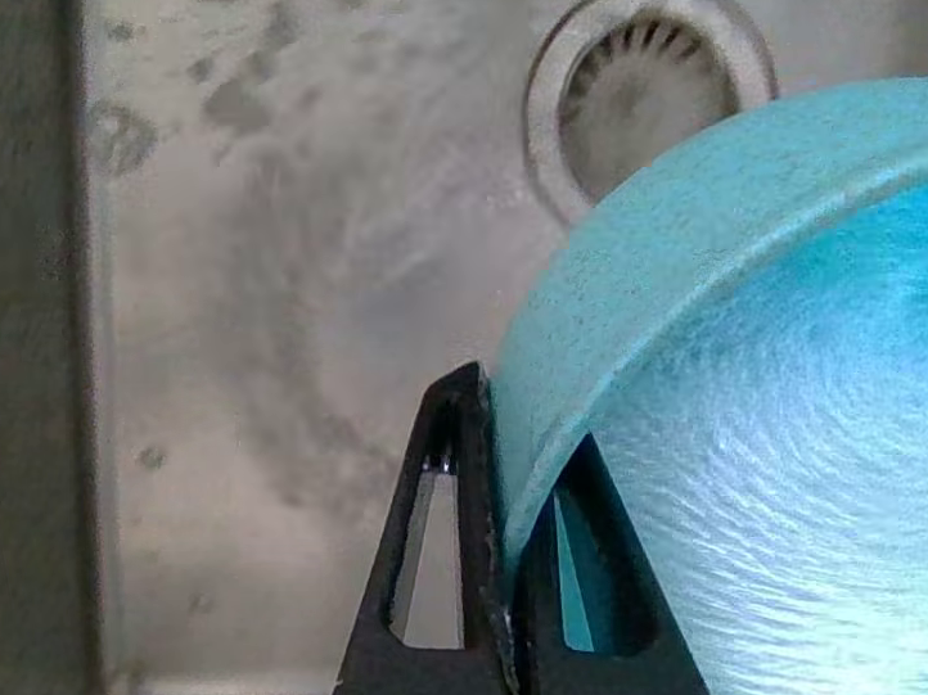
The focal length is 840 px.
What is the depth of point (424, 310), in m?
0.369
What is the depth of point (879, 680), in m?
0.173
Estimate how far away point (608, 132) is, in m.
0.364
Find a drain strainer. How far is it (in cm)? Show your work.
Pixel: (653, 62)
Opposite edges: (526, 143), (740, 10)
Span in the image = √((740 - 526)² + (143 - 10)²) = 252 px
Real span ≈ 11.0 cm
Depth = focal length · real span / span in the image = 840 · 11.0 / 252 = 36.7 cm
